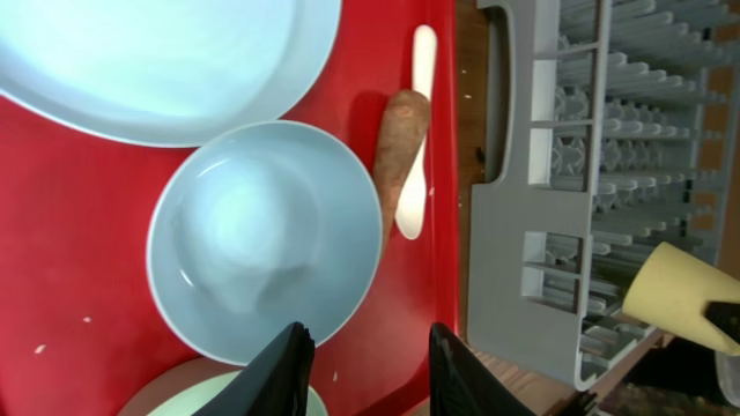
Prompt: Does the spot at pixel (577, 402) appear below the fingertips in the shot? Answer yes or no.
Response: Yes.

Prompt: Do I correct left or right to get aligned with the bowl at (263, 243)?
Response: To reach the bowl at (263, 243), the hand has to go left.

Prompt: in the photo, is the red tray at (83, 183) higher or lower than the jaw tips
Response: The red tray at (83, 183) is higher in the photo.

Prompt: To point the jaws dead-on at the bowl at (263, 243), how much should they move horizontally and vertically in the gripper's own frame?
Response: To center the bowl at (263, 243) on the tool axis, the gripper moves 6.3 cm to the left and 4.4 cm down.

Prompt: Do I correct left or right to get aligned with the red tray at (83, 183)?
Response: To reach the red tray at (83, 183), the hand has to go left.

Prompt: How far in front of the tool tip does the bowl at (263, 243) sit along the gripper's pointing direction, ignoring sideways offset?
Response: The bowl at (263, 243) lies ahead of the gripper tips, along the gripper axis, by 12.0 cm.

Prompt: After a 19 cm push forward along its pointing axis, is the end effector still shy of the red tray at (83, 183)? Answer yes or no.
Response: no

